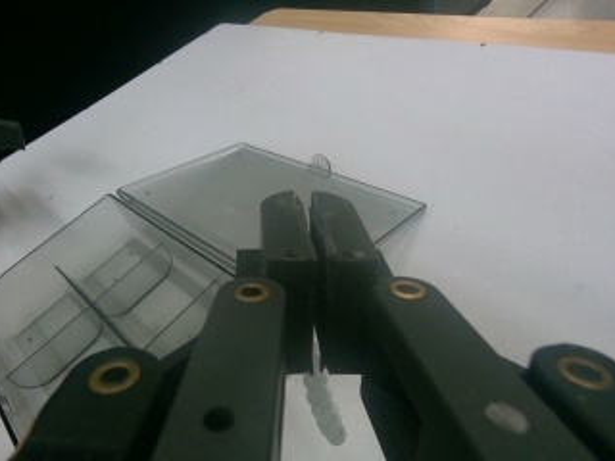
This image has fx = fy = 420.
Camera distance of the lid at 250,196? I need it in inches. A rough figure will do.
13
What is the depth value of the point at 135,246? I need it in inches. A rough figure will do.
12
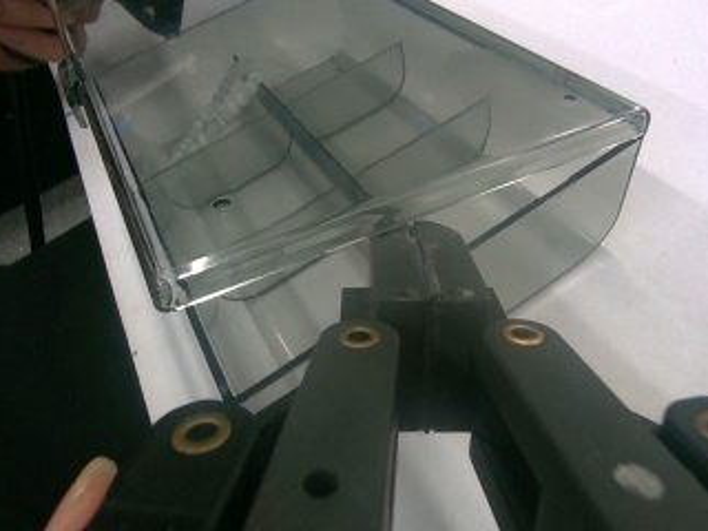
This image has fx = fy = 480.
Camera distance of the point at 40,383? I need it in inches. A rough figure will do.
11
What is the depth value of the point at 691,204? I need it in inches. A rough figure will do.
6
